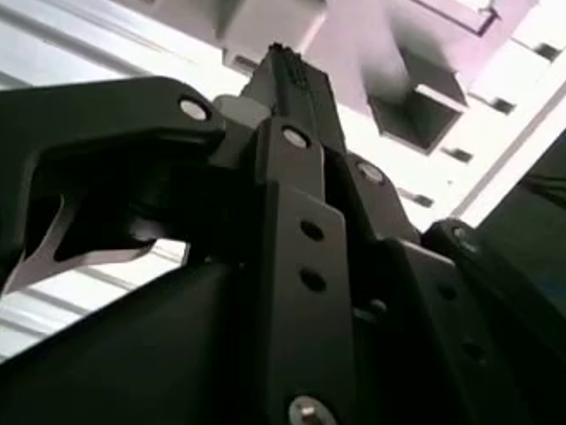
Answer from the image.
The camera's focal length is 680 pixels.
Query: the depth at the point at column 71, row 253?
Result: Around 10.7 centimeters
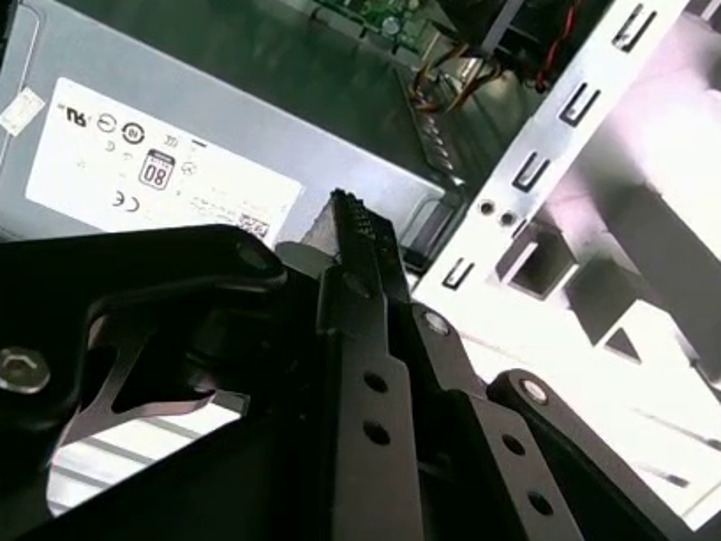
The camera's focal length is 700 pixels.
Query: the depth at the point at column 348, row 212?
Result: Around 16.0 centimeters
